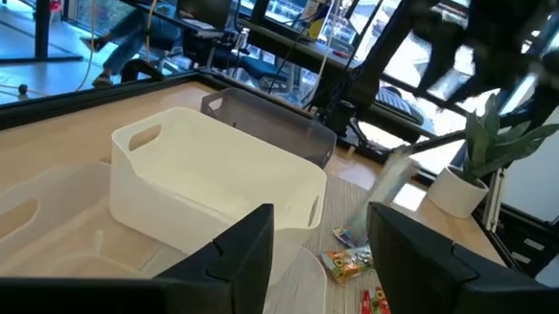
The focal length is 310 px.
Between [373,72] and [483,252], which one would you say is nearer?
[483,252]

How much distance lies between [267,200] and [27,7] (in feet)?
13.688

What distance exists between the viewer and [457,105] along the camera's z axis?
33.2 cm

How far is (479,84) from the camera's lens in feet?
1.033

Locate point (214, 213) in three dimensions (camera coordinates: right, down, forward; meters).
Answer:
(-0.054, 0.046, 0.257)

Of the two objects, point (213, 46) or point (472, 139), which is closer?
point (472, 139)

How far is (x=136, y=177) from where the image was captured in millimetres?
261

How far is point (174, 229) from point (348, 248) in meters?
0.225

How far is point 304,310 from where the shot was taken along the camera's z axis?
28.3cm

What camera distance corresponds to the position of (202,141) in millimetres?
385

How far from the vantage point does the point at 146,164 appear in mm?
347

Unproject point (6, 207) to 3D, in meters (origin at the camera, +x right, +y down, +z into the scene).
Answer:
(-0.234, 0.043, 0.266)

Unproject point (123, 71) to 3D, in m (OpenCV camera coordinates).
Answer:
(-0.317, -0.174, 0.633)

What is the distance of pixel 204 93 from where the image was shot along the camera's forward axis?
0.726m

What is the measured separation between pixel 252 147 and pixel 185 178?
9.7cm

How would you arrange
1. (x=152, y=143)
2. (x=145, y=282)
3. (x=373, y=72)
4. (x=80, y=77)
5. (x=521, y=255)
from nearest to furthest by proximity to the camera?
(x=145, y=282), (x=152, y=143), (x=373, y=72), (x=521, y=255), (x=80, y=77)

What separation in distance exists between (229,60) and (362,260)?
7.524ft

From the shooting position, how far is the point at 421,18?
1.195ft

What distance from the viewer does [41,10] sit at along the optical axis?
2592 mm

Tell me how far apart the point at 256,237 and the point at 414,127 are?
3.346ft

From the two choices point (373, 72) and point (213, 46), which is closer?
point (373, 72)

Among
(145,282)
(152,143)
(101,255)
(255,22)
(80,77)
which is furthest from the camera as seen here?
(80,77)

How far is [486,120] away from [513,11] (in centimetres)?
35.9
